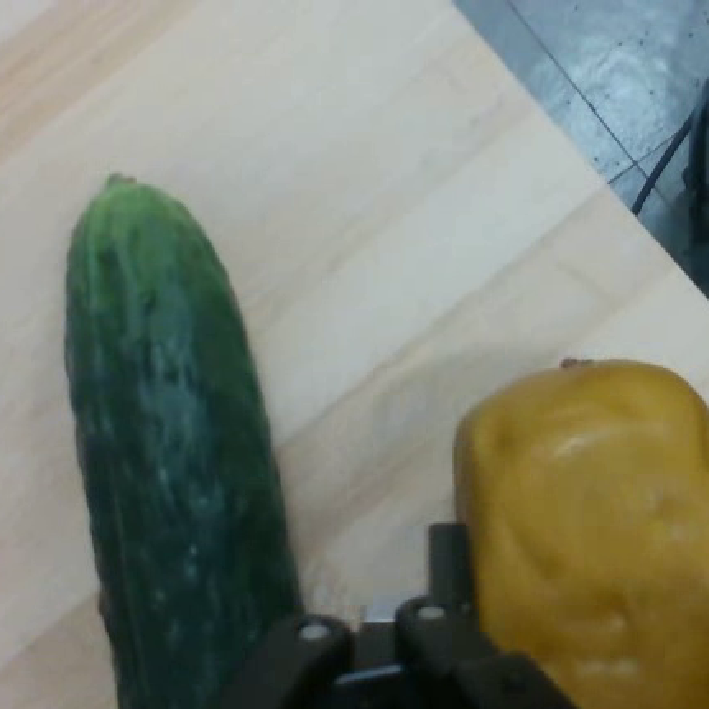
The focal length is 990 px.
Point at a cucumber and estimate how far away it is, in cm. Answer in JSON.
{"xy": [171, 477], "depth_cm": 18.6}
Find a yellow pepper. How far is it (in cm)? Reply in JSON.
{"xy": [607, 545], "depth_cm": 16.3}
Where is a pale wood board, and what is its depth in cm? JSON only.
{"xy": [395, 198], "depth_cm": 22.9}
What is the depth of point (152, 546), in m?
0.184
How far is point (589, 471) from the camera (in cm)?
16.7
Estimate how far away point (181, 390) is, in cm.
19.0
